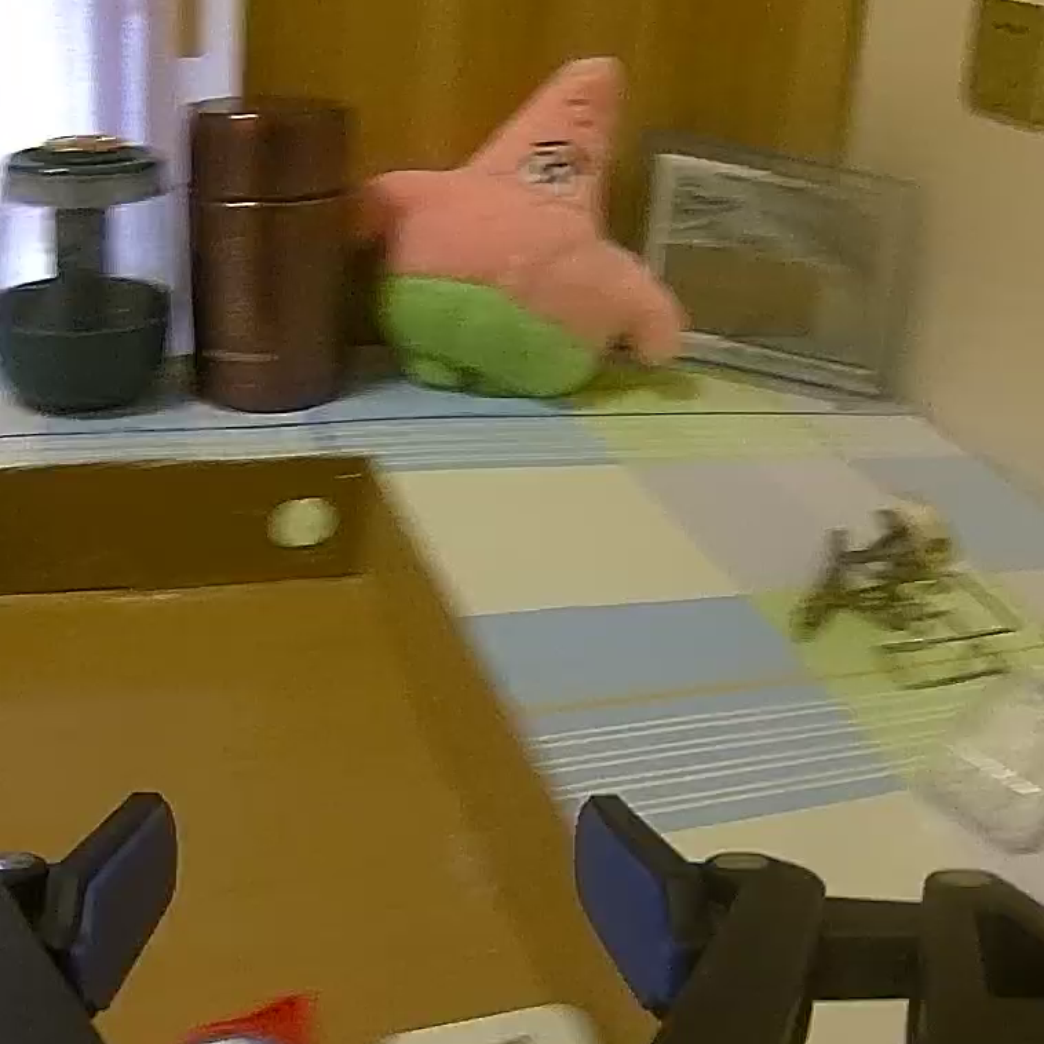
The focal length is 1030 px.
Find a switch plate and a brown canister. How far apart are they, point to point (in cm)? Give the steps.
Switch plate: at (1008, 58), depth ≈ 55.7 cm
Brown canister: at (273, 164), depth ≈ 58.2 cm
Gap in the image plane ≈ 51.4 cm
Depth gap = 58.2 − 55.7 = 2.5 cm
Distance = √(gap in the image plane² + depth gap²) = √(51.4² + 2.5²) = 51.5 cm
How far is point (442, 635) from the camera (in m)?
0.372
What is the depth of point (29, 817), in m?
0.333
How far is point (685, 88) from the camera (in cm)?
70.5
